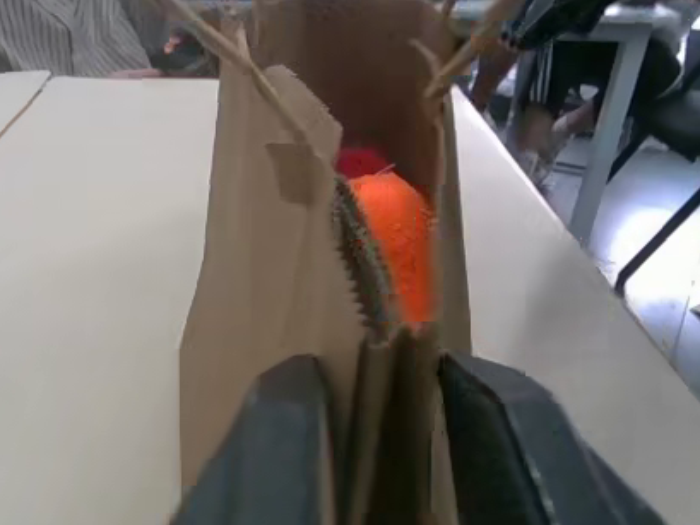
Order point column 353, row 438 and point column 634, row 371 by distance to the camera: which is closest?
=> point column 353, row 438
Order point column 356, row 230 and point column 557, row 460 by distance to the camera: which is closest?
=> point column 557, row 460
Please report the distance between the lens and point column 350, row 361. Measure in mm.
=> 83mm
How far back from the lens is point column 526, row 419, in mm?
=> 71mm
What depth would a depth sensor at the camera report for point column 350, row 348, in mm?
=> 84mm
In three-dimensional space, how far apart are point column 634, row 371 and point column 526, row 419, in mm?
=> 273mm
